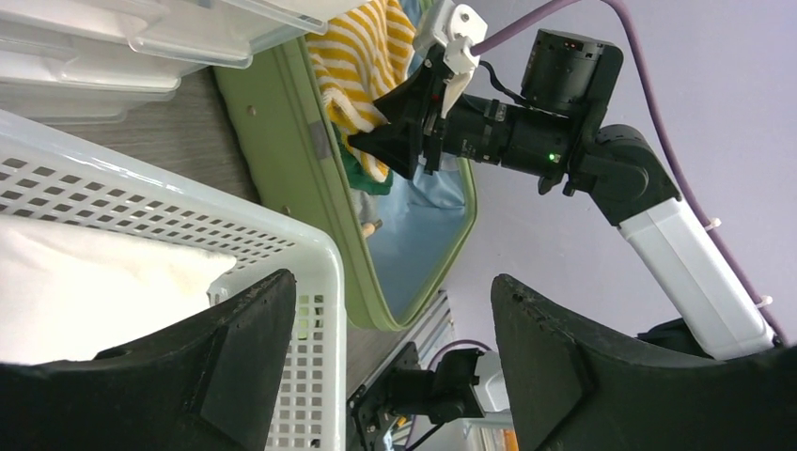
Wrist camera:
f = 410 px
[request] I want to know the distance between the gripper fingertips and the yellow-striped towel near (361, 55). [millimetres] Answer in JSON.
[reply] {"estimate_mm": 277}
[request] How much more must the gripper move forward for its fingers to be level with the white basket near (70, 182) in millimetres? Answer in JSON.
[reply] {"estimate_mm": 59}
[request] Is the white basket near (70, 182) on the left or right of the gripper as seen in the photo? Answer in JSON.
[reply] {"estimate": "left"}
